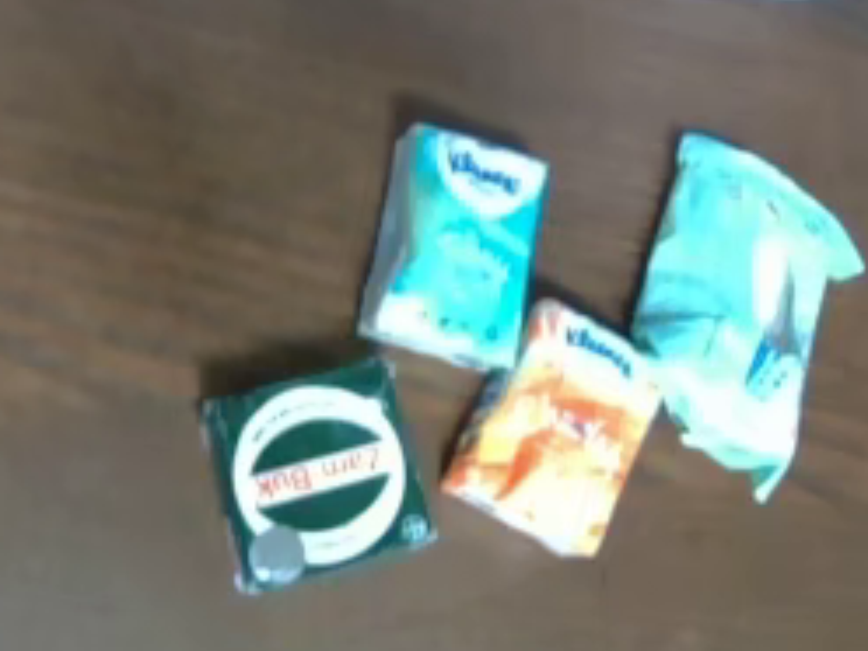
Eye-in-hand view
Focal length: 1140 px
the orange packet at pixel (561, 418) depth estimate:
0.376m
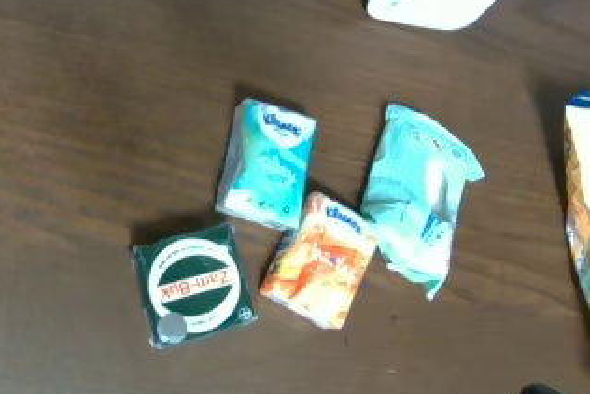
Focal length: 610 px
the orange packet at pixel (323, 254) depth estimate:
0.376m
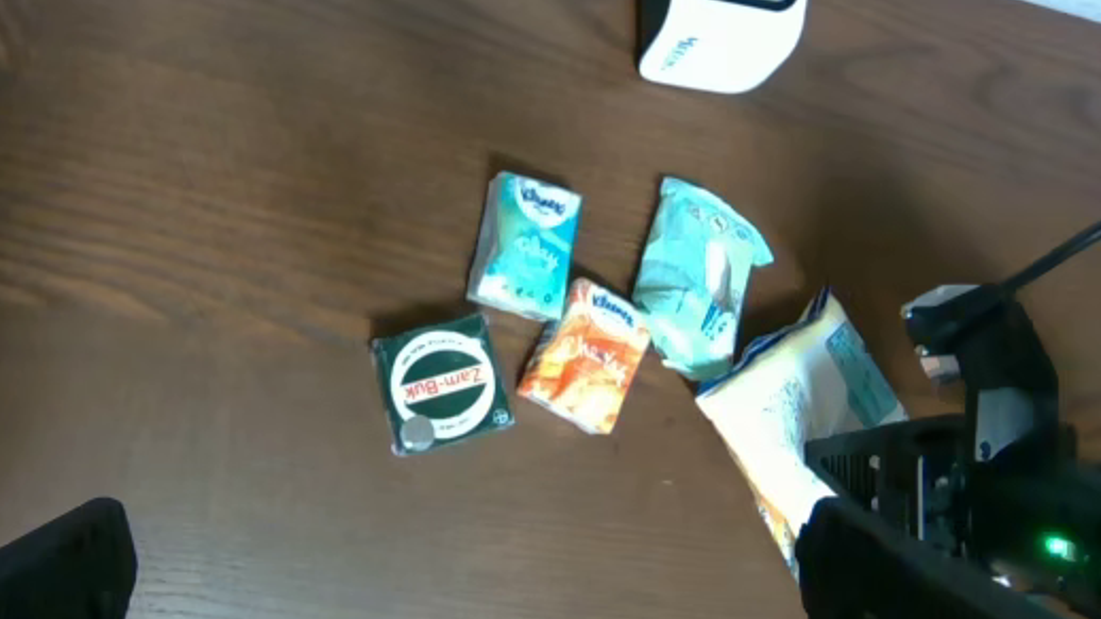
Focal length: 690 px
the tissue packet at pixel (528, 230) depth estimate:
0.380m
